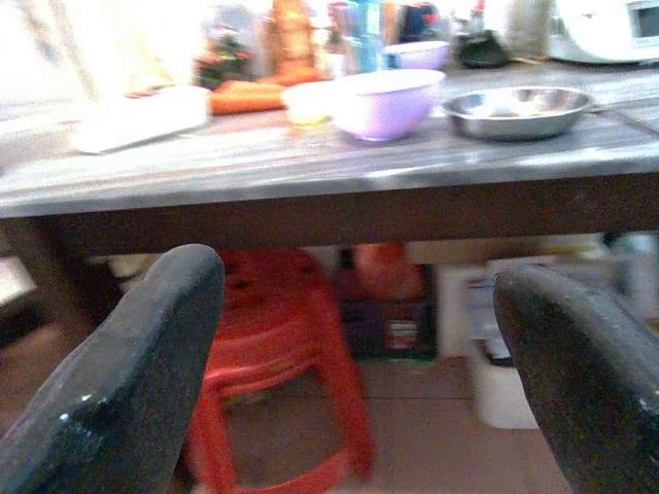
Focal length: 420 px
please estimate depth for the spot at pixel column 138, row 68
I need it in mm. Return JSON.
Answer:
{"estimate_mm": 1000}
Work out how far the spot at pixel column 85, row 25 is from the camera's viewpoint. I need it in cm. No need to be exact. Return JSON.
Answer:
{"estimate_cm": 94}
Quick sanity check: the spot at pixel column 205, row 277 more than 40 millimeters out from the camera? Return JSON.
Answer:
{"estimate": true}
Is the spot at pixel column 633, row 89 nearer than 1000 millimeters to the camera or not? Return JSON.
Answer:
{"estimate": true}
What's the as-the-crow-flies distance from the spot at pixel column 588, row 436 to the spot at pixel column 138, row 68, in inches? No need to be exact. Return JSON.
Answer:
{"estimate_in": 46}
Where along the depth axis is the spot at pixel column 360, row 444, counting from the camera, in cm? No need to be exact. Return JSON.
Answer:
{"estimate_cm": 82}
